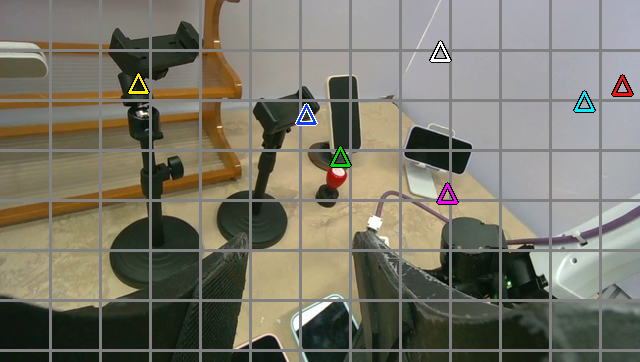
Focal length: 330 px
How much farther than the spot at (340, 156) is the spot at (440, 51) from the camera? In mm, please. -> The spot at (440, 51) is farther by 212 mm.
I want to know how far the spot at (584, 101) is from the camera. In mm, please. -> Estimated at 661 mm.
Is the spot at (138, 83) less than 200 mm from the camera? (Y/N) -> N.
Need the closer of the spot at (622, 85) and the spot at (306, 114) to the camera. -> The spot at (306, 114) is closest.
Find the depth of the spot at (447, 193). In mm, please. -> Estimated at 749 mm.
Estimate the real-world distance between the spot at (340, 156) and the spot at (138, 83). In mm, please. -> About 452 mm, straight-line.
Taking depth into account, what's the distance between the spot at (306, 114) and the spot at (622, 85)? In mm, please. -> 636 mm
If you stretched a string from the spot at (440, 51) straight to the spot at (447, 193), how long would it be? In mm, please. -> Estimated: 430 mm.
